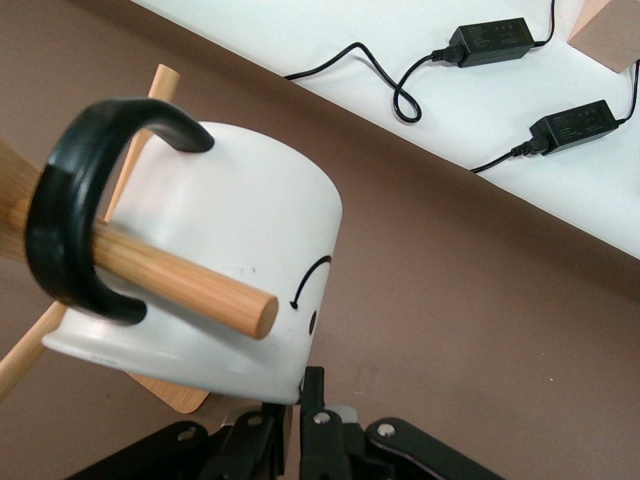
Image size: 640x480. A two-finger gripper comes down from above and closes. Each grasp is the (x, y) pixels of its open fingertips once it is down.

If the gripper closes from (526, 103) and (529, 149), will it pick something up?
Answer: No

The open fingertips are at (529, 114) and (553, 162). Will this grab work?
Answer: No

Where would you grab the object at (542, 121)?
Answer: [[557, 109], [579, 152]]

